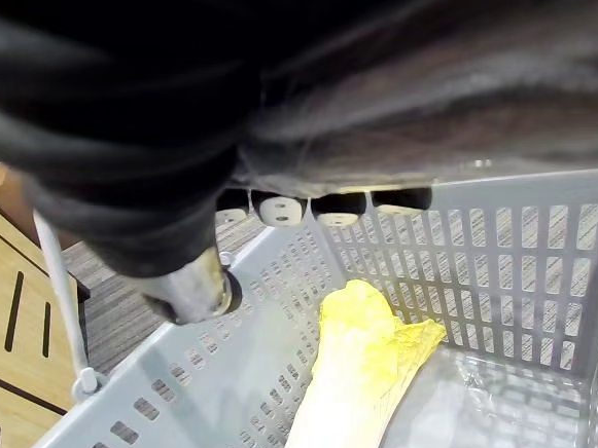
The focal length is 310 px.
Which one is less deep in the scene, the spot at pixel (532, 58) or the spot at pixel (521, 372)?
spot at pixel (532, 58)
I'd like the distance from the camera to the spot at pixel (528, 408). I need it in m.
0.259
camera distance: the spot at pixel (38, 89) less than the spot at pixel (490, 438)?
yes
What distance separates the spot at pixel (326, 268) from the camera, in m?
0.323
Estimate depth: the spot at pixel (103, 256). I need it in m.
0.071
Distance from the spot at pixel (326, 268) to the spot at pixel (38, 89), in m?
0.296
